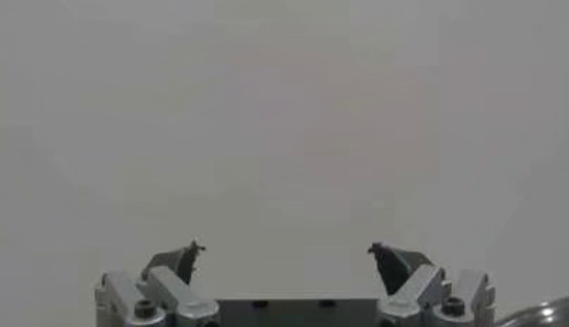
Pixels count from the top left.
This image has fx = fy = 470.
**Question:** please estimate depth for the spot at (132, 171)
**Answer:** The camera is separated from the spot at (132, 171) by 62 centimeters.

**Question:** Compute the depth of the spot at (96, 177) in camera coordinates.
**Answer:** Seen from the camera, the spot at (96, 177) lies at a depth of 61 centimeters.

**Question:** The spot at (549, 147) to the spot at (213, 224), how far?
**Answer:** The distance from the spot at (549, 147) to the spot at (213, 224) is 48 centimeters.

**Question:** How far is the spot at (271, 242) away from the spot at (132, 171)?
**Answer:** The spot at (271, 242) and the spot at (132, 171) are 21 centimeters apart.

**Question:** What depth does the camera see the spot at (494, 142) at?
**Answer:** As far as I can tell, the spot at (494, 142) is 65 centimeters from the camera.

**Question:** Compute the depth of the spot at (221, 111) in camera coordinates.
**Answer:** The camera is separated from the spot at (221, 111) by 62 centimeters.

